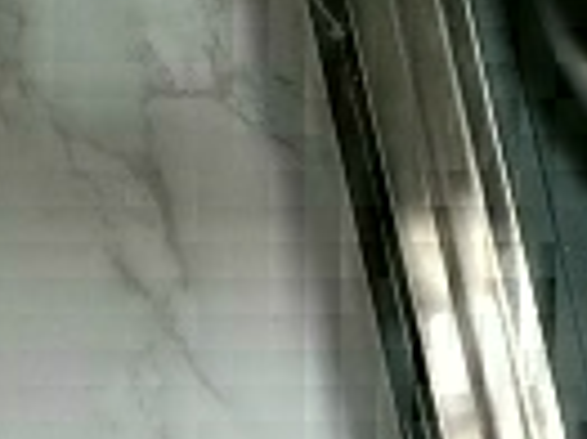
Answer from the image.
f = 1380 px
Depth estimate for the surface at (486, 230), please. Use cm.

32.0 centimetres.

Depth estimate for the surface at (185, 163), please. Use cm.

33.4 centimetres.

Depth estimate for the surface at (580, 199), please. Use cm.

35.9 centimetres.

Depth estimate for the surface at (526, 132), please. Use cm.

34.4 centimetres.

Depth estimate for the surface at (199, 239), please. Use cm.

33.1 centimetres.

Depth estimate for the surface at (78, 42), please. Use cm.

32.5 centimetres.

